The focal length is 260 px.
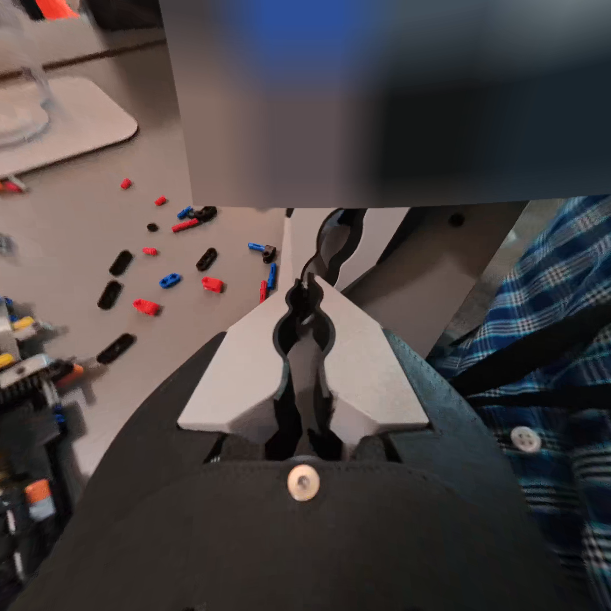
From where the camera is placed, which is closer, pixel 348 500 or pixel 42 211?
pixel 348 500

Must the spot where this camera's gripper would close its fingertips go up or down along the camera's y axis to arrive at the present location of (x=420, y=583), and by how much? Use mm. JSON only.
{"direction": "down", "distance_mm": 57}

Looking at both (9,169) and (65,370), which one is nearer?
(65,370)

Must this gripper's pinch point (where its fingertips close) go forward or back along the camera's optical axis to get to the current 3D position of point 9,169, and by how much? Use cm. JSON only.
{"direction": "forward", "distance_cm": 8.8}

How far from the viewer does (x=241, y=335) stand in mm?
91

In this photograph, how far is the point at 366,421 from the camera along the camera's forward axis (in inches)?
2.52

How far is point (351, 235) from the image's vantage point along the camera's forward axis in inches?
6.63

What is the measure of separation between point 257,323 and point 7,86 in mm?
495

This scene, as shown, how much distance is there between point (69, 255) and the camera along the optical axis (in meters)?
0.204

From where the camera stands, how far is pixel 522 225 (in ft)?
0.909

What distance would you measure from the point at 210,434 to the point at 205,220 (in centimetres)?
21.3

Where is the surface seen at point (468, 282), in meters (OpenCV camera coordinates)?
(0.144, -0.020, 0.227)

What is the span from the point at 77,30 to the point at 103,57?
0.334 feet

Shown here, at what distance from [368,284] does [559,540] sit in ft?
0.542

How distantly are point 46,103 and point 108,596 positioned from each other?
470mm

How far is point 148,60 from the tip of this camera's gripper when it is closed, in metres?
0.478

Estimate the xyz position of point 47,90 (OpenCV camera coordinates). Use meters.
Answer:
(-0.297, -0.247, 0.295)

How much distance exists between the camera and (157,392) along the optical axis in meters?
0.072

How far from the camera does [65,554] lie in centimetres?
4.4

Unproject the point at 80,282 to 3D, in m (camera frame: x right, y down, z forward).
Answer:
(-0.170, -0.017, 0.193)

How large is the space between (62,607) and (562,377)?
0.543 feet

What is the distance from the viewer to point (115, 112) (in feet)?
0.989

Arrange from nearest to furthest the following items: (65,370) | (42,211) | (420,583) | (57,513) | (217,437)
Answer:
(420,583) → (217,437) → (57,513) → (65,370) → (42,211)

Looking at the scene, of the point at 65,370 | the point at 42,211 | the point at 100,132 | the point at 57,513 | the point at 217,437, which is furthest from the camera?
the point at 100,132

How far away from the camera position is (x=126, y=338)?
0.568 ft

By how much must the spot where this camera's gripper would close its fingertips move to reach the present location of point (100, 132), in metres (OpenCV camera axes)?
(-0.225, -0.174, 0.129)
